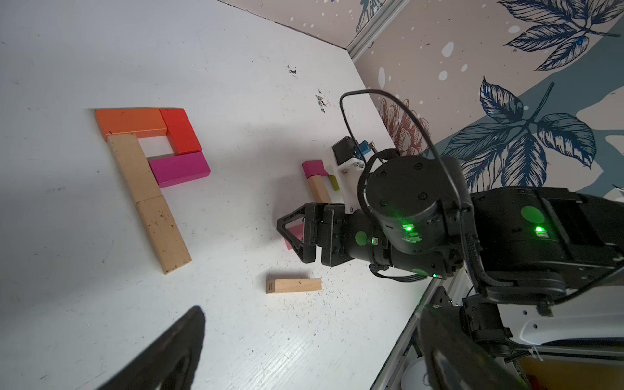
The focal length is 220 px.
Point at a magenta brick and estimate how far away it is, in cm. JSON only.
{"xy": [178, 168], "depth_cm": 26.1}
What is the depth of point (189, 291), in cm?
23.6
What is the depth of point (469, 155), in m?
0.617
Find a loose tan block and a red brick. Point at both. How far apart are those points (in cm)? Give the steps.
Loose tan block: pixel (293, 284), depth: about 28.7 cm
Red brick: pixel (180, 130), depth: about 27.9 cm
Difference in the image plane: about 23.6 cm
Depth difference = 28.7 - 27.9 = 0.8 cm
Straight-line distance = sqrt(difference in the image plane^2 + depth difference^2) = sqrt(23.6^2 + 0.8^2) = 23.6 cm
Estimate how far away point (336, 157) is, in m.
0.282
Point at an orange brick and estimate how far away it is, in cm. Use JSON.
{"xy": [130, 121], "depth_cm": 24.8}
